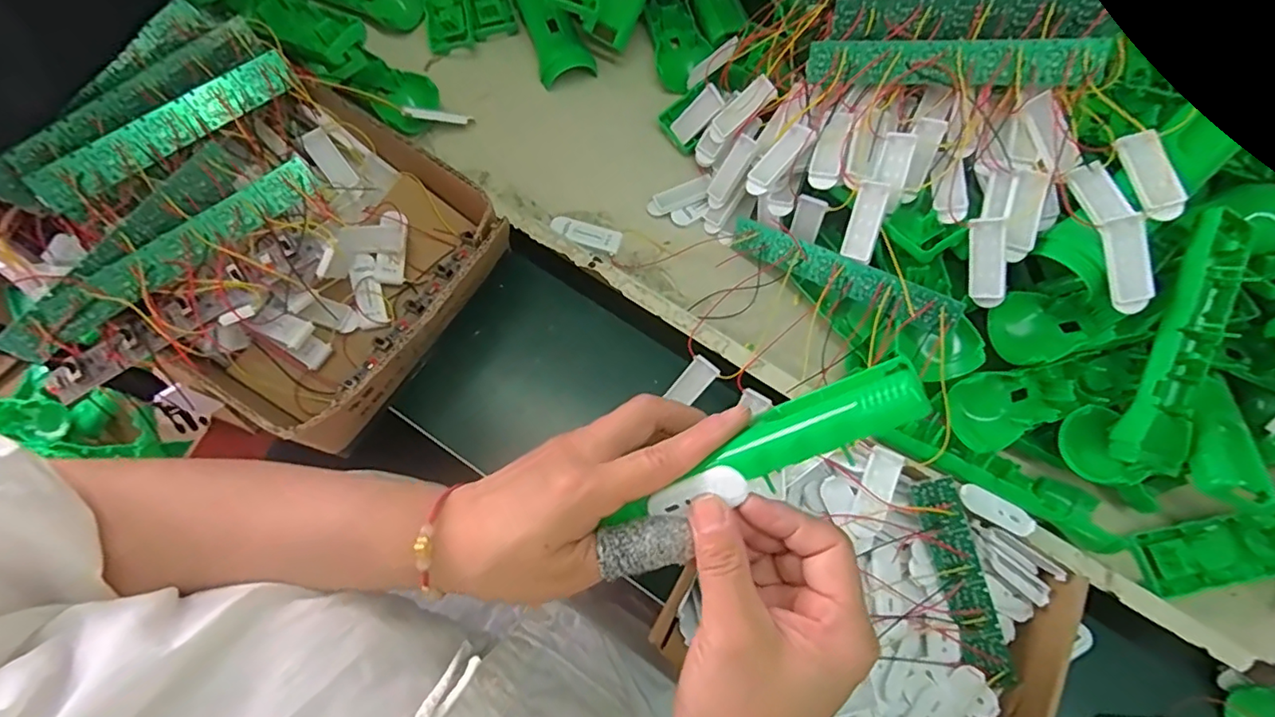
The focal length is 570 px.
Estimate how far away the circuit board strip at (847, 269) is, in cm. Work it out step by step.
Edges: (735, 234), (957, 321)
Actual span ≈ 16.9 cm
Apparent span = √((957 - 735)² + (321 - 234)²) = 238 px
Distance from the camera = focal length · actual span / apparent span = 570 · 16.9 / 238 = 40.5 cm
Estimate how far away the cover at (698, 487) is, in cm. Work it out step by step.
Edges: (647, 501), (750, 488)
Actual span ≈ 4.5 cm
Apparent span = √((750 - 647)² + (501 - 488)²) = 104 px
Distance from the camera = focal length · actual span / apparent span = 570 · 4.5 / 104 = 24.7 cm
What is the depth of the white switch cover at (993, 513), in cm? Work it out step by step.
Edges: (958, 489), (1036, 530)
Actual span ≈ 5.7 cm
Apparent span = √((1036 - 958)² + (530 - 489)²) = 88 px
Distance from the camera = focal length · actual span / apparent span = 570 · 5.7 / 88 = 36.9 cm
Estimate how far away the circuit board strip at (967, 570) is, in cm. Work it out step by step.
Edges: (931, 480), (995, 687)
Actual span ≈ 13.7 cm
Apparent span = √((995 - 931)² + (687 - 480)²) = 217 px
Distance from the camera = focal length · actual span / apparent span = 570 · 13.7 / 217 = 36.0 cm
